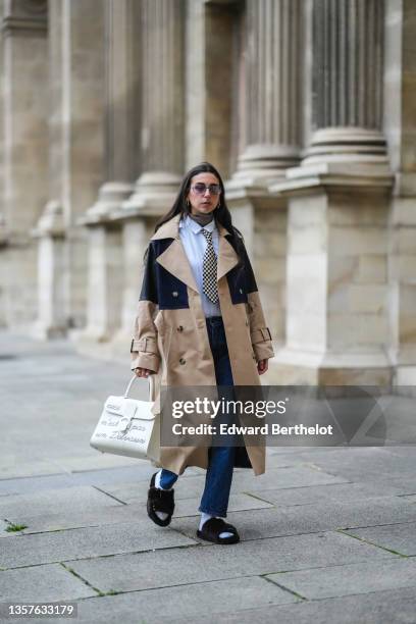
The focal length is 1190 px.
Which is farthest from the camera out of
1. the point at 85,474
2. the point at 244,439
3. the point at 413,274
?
the point at 413,274

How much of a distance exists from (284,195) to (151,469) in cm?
442

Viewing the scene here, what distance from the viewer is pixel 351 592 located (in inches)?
194

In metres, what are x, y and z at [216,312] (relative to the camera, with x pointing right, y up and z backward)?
(0.04, 0.00, -5.93)

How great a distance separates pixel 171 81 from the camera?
16109mm

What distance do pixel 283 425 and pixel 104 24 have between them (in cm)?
1173

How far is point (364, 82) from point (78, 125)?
1015 cm

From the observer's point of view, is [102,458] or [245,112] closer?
[102,458]

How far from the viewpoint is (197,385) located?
586cm

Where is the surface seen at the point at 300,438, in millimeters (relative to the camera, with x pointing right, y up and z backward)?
(722, -993, -9289)

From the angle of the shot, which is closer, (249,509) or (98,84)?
(249,509)

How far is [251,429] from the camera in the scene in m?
5.88

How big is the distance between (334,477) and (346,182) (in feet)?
13.3

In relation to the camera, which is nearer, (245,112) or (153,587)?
(153,587)

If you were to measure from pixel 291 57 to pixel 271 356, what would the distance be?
7137mm

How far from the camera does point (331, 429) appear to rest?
951cm

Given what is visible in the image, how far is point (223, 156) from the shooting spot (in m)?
15.5

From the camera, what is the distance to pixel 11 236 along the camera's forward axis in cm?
2514

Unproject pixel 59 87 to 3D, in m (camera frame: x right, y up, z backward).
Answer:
(-2.74, 4.15, -21.92)

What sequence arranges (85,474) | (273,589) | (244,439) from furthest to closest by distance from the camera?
(85,474)
(244,439)
(273,589)

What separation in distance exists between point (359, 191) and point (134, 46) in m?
7.60

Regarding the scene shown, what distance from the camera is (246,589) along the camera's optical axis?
5.00 m

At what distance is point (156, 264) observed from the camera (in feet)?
19.8
